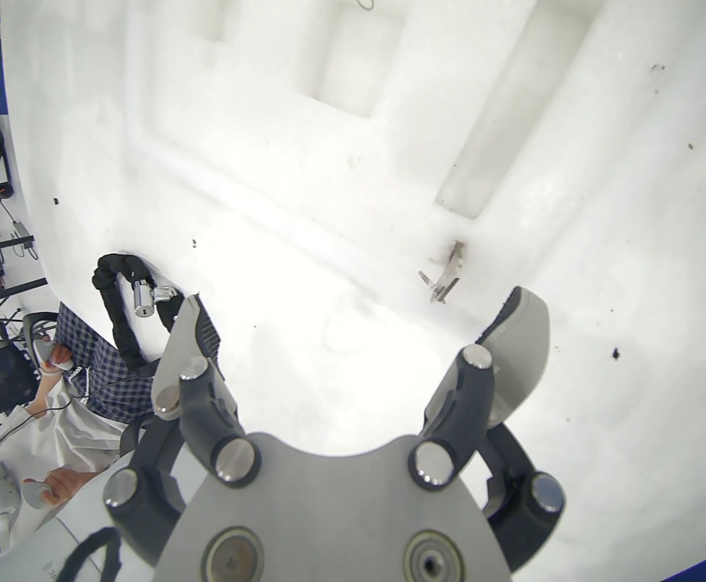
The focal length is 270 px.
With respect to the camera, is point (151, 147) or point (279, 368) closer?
point (151, 147)

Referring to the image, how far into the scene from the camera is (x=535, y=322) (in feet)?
0.282

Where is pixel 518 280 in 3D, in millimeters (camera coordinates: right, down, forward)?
(94, 1, 137)

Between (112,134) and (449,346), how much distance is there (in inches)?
15.51

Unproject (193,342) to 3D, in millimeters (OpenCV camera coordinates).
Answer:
(-54, 23, 96)

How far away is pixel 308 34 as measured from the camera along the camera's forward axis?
13.2cm

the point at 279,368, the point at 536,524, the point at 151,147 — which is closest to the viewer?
the point at 536,524

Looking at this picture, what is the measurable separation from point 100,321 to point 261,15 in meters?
0.547

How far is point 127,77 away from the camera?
17.4 centimetres

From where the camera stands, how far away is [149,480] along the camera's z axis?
6.6 centimetres

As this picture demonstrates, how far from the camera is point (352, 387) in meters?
0.250

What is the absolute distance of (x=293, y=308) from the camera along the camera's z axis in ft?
0.806

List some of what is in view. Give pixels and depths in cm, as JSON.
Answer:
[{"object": "small metal key", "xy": [444, 274], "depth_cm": 14.6}]

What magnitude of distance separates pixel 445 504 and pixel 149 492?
0.236 feet

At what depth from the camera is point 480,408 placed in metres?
0.070

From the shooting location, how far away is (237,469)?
52 mm

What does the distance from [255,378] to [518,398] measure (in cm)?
29.2

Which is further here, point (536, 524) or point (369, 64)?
point (369, 64)
